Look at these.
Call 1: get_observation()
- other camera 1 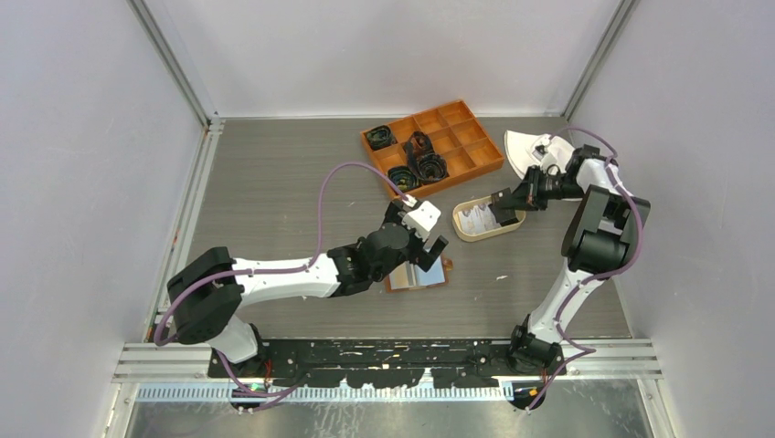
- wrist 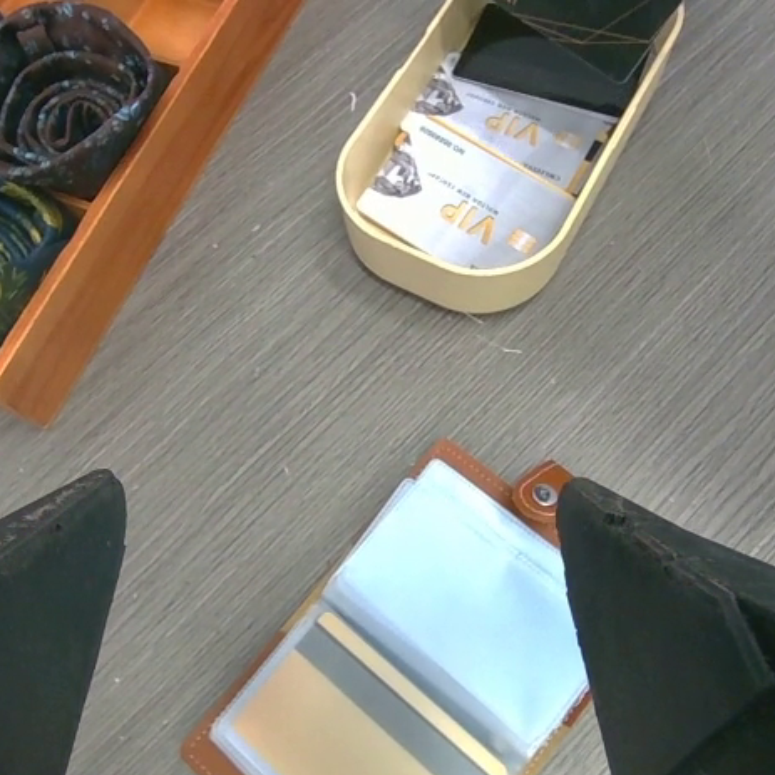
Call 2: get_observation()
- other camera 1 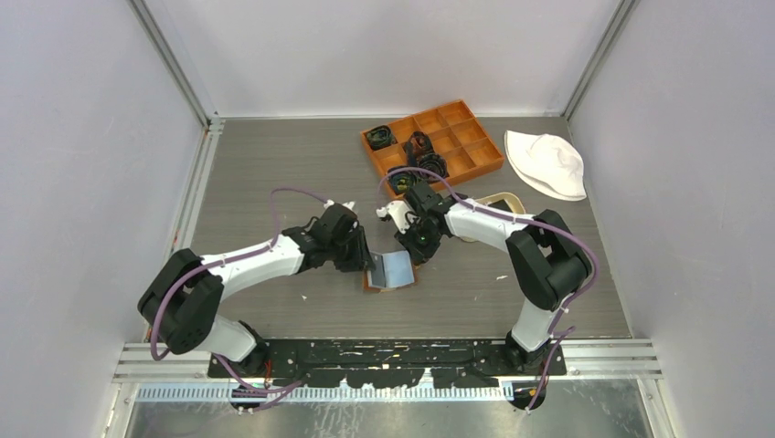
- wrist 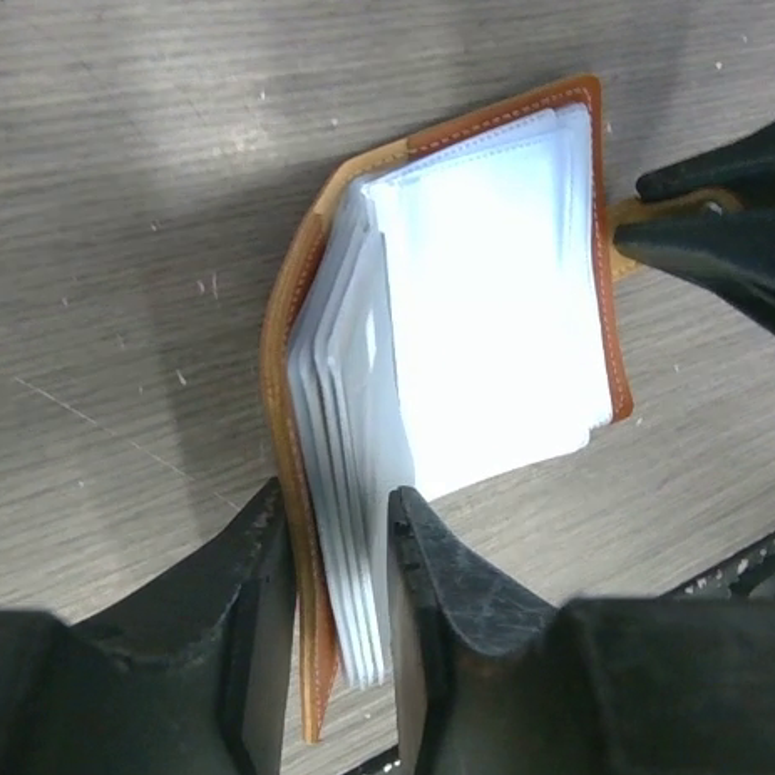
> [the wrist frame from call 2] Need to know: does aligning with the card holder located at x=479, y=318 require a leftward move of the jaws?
no
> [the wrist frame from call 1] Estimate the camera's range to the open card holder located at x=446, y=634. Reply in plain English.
That's 266 mm.
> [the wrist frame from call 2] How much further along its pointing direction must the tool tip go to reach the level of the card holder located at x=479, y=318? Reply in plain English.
Roughly 60 mm.
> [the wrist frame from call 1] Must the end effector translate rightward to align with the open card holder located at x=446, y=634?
yes
